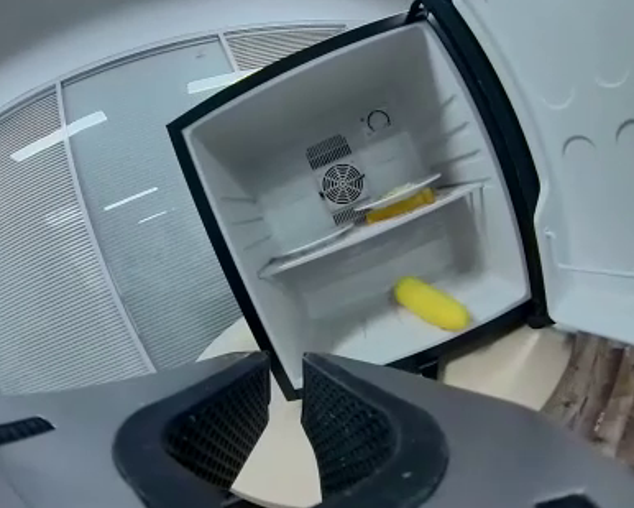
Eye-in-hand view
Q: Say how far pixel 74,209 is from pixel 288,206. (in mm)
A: 1273
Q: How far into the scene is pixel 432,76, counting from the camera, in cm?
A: 29.1
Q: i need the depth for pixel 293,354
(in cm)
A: 36.4
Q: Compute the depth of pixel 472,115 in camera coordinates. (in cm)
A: 26.7
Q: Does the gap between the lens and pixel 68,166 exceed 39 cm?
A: Yep
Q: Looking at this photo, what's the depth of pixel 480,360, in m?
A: 0.314
